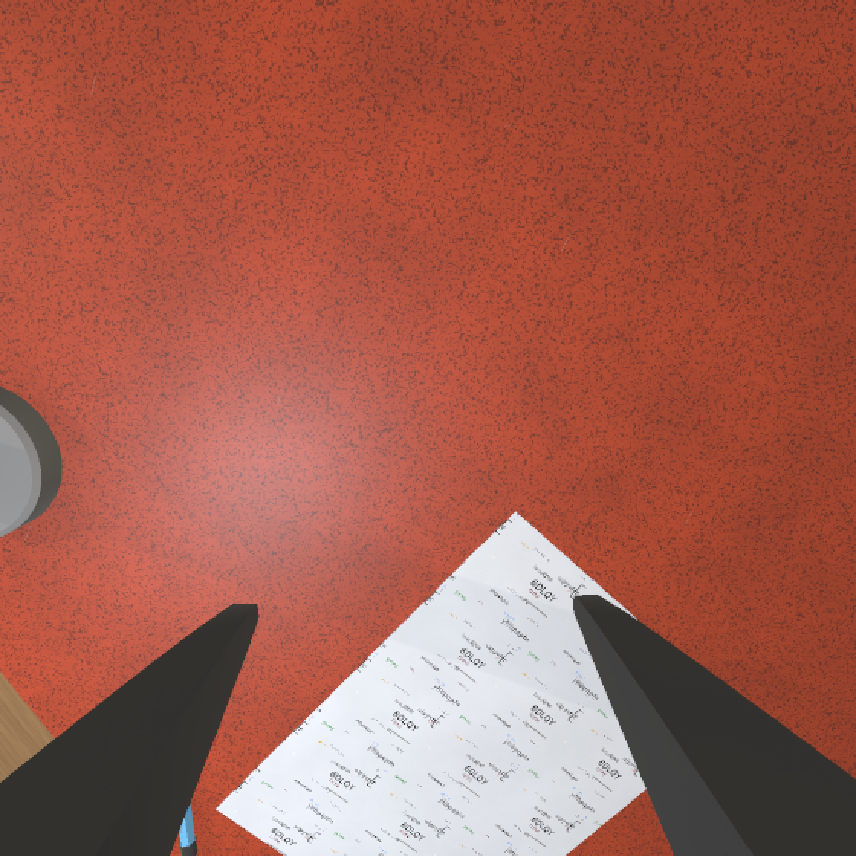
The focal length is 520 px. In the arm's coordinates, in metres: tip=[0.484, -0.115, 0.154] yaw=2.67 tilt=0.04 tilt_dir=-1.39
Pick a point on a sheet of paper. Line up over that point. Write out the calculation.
Sheet of paper: at (457, 728)
Spot straight below the gripper: (421, 436)
Offset right in the picture ~ 0.021 m
Offset up in the picture ~ -0.200 m
Picture right, in the arm's axes = (cos(yaw), sin(yaw)) = (cos(2.67), sin(2.67)) = (-0.891, 0.454)
Picture up, in the arm's axes = (-sin(yaw), cos(yaw)) = (-0.454, -0.891)
Move = offset right * picture right + offset up * picture up = 0.021 * (-0.891, 0.454) + (-0.200) * (-0.454, -0.891) = (0.072, 0.188) m
New position = tip + move = (0.484, -0.115) + (0.072, 0.188) = (0.556, 0.073) m
Distance to move = sqrt(0.072**2 + 0.188**2) = 0.201 m
Lined up to begin with (within 0.02 m)? 0.201 >= 0.02, so no
